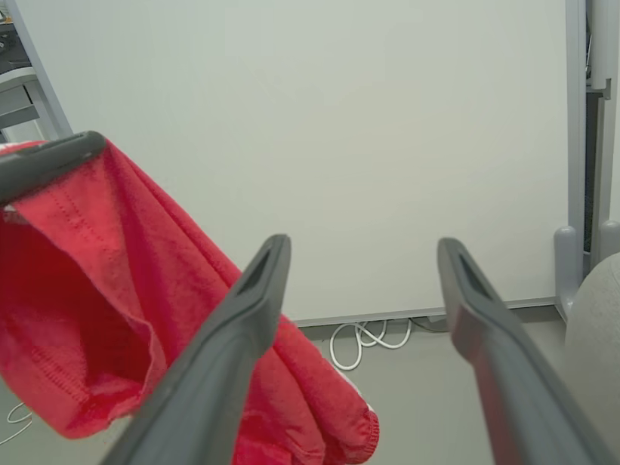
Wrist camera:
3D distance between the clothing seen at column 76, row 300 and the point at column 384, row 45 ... 58.2 cm
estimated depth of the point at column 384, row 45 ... 59.7 cm
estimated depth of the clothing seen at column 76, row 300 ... 18.8 cm
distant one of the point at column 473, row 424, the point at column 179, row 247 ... the point at column 473, row 424
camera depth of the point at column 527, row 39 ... 53.1 cm
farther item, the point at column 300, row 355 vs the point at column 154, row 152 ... the point at column 154, row 152
